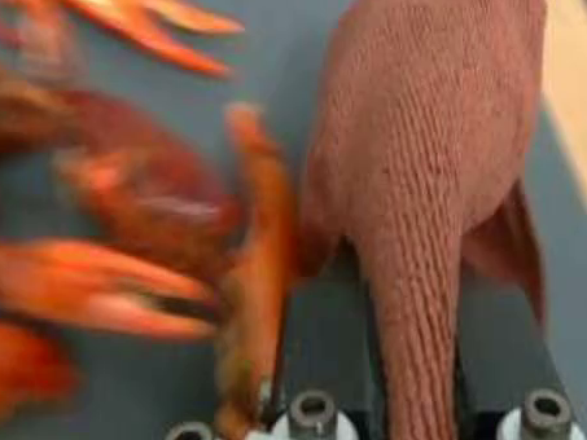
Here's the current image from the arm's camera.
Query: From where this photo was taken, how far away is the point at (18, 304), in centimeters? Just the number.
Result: 13.8
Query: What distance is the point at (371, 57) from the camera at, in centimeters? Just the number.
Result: 14.1
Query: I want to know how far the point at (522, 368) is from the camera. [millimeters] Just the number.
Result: 98
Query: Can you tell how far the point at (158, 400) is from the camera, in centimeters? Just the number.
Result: 15.0
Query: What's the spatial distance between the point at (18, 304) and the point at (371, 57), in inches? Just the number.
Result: 3.4
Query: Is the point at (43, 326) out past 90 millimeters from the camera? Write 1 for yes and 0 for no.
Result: 1
